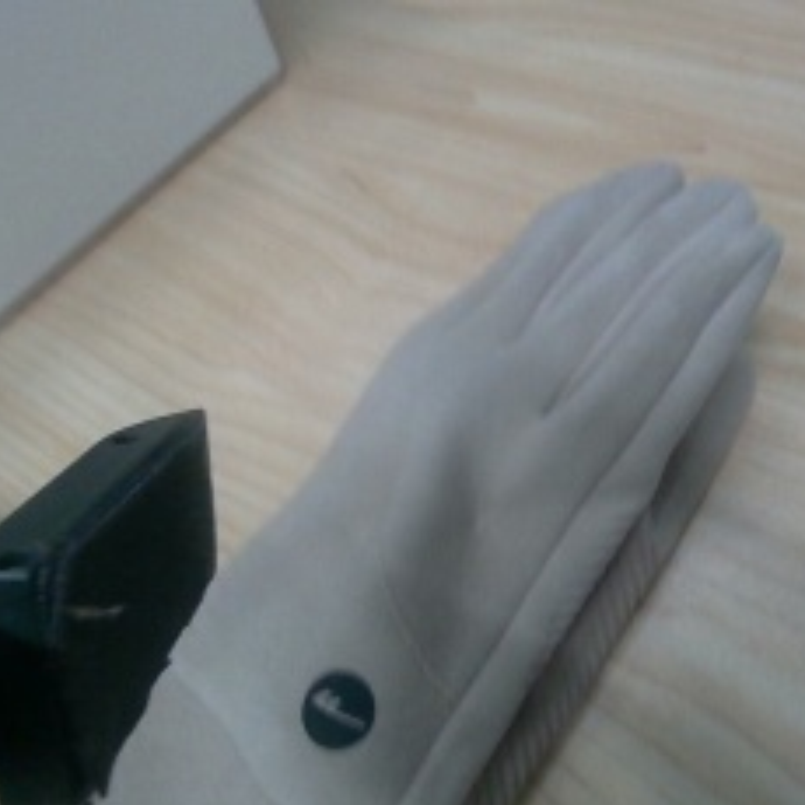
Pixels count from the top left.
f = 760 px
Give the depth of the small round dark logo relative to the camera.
About 16.0 cm.
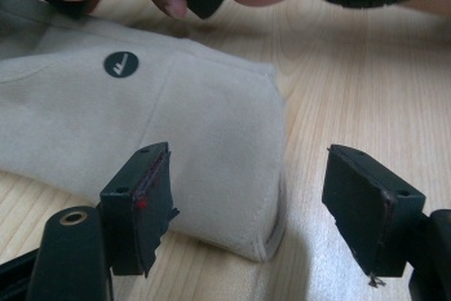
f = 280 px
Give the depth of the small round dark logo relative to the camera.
About 12.1 cm.
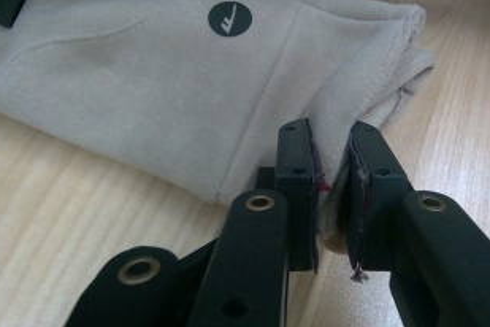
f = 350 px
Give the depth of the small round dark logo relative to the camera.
About 13.7 cm.
